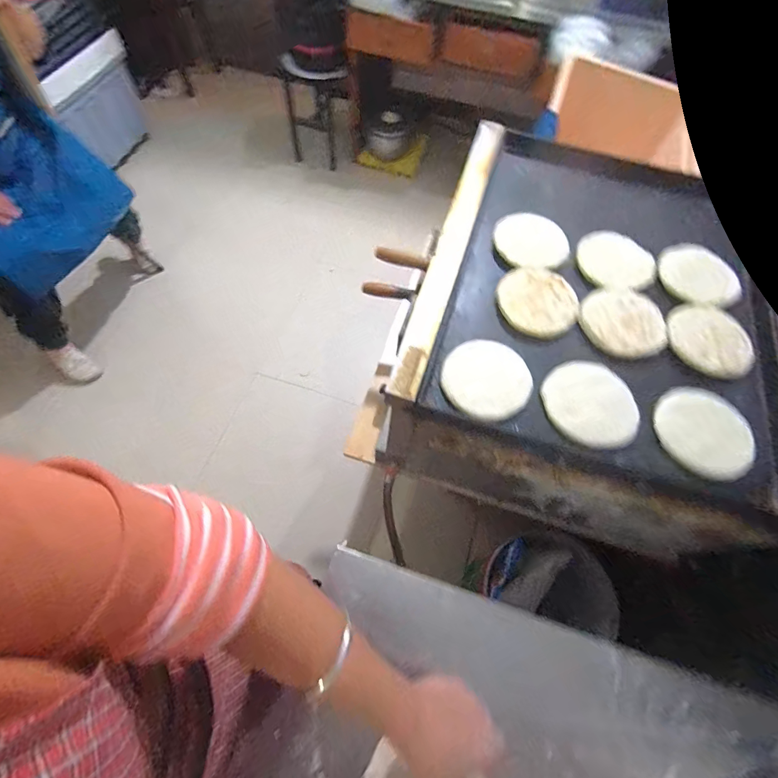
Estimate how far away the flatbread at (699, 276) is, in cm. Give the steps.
Edges: (658, 276), (737, 276)
Physical size ≈ 13.3 cm
Apparent size = 737 - 658 = 79 px
Focal length ≈ 400 px
Distance = focal length × physical size / apparent size = 400 × 13.3 / 79 = 67.3 cm
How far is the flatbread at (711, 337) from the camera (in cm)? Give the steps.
Edges: (667, 317), (754, 365)
Physical size ≈ 15.2 cm
Apparent size = √((754 - 667)² + (365 - 317)²) = 99 px
Distance = focal length × physical size / apparent size = 400 × 15.2 / 99 = 61.4 cm
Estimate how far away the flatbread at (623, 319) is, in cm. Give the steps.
Edges: (578, 323), (665, 323)
Physical size ≈ 13.6 cm
Apparent size = 665 - 578 = 87 px
Distance = focal length × physical size / apparent size = 400 × 13.6 / 87 = 62.5 cm
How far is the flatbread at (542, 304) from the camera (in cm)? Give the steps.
Edges: (496, 302), (579, 302)
Physical size ≈ 13.3 cm
Apparent size = 579 - 496 = 83 px
Distance = focal length × physical size / apparent size = 400 × 13.3 / 83 = 64.1 cm
